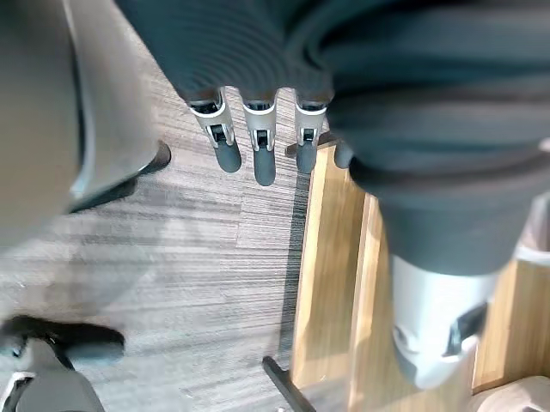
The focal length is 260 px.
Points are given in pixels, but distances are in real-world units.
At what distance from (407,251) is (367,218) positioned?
352 mm

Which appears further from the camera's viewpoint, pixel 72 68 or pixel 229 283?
pixel 229 283

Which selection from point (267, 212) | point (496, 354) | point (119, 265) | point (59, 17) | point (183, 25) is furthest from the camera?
point (267, 212)

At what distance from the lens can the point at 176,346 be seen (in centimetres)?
52.7

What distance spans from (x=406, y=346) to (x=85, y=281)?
1.764 feet

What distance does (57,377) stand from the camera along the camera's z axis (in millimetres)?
299

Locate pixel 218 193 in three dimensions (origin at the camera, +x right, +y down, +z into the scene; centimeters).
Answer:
(-13.5, -4.1, 54.4)

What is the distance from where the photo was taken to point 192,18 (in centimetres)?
5.5

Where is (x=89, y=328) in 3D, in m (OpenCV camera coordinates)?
(-0.342, 0.204, 0.457)

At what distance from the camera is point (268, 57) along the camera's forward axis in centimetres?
6.3

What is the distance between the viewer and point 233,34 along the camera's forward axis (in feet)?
0.185

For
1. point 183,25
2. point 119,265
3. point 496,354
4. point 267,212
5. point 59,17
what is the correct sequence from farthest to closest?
point 267,212 > point 119,265 > point 496,354 > point 59,17 > point 183,25

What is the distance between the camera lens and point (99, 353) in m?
0.456

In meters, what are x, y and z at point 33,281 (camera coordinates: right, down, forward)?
(-0.406, 0.113, 0.419)

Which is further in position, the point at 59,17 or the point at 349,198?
the point at 349,198

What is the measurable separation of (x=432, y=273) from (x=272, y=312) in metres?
0.612

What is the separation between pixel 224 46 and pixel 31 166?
0.132m

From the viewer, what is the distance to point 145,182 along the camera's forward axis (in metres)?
0.482

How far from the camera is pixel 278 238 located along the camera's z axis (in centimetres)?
61.9

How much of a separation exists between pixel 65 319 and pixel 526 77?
0.610 metres

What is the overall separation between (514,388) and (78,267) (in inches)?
24.33

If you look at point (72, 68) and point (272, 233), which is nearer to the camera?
point (72, 68)

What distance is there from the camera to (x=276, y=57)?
0.205 feet
